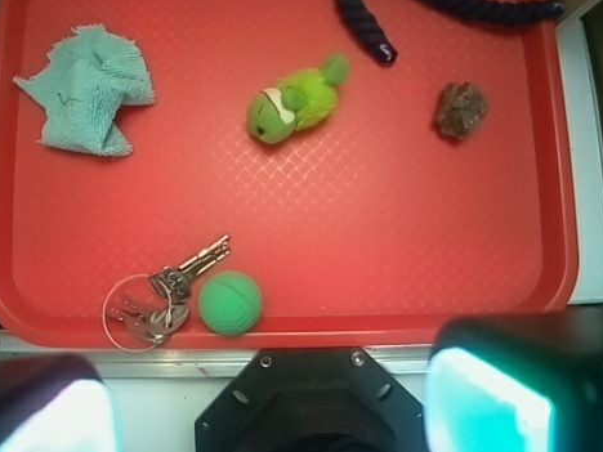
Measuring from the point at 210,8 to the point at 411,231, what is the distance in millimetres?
216

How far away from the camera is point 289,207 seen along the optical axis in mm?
295

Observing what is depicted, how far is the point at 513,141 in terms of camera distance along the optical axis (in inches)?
12.35

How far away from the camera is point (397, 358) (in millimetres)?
286

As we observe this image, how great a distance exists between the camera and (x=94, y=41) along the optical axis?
0.29 metres

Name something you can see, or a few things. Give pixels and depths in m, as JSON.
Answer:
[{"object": "blue cloth", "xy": [84, 88], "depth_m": 0.265}]

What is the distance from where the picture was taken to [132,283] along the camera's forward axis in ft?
0.92

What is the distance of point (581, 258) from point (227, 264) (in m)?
0.26

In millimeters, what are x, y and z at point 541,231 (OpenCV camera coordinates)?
(173, 4, 308)

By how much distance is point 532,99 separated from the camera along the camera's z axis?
31.6 centimetres

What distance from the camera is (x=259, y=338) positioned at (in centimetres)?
27.3

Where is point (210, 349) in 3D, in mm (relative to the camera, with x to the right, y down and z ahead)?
(-60, 82, 279)

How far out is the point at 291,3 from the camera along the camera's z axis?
30.9cm

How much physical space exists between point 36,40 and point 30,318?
0.654 ft

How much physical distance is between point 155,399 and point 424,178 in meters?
0.24
